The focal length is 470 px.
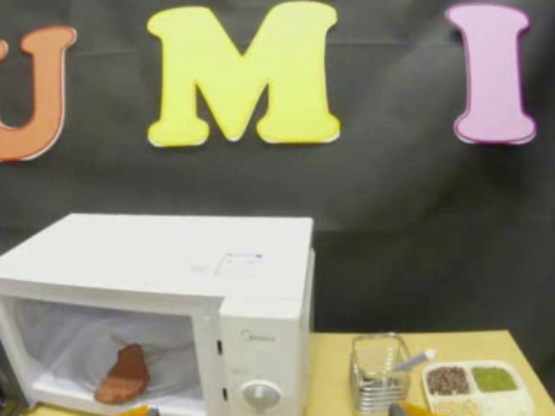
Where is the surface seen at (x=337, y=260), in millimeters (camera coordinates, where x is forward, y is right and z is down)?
(891, 119, 115)

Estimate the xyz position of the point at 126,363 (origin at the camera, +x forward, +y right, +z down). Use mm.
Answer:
(622, -224, 261)

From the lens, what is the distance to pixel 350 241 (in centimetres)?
87.9

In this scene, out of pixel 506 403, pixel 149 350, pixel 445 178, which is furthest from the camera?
pixel 445 178

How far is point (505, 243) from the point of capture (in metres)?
0.842

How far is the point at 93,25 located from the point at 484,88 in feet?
2.517

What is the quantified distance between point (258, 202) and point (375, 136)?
262 millimetres

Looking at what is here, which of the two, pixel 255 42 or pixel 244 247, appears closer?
pixel 244 247

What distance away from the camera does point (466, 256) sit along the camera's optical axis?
859 millimetres

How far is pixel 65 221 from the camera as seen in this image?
732 millimetres

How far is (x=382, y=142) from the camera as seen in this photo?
829 millimetres

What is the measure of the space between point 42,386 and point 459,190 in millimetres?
810

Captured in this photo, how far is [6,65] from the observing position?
0.803m

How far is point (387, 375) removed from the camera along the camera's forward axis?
0.570 m

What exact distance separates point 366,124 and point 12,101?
2.367 ft

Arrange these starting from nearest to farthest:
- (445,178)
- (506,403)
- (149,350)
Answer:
(506,403) → (149,350) → (445,178)

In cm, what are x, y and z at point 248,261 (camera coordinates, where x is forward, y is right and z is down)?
(54.8, -3.4, 7.3)

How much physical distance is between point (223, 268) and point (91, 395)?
29.3cm

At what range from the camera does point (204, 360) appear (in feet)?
1.587

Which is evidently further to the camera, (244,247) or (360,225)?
(360,225)

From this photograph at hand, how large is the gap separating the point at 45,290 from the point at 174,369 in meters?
0.247

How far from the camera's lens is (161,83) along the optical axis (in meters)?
0.853

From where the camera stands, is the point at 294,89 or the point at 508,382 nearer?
the point at 508,382
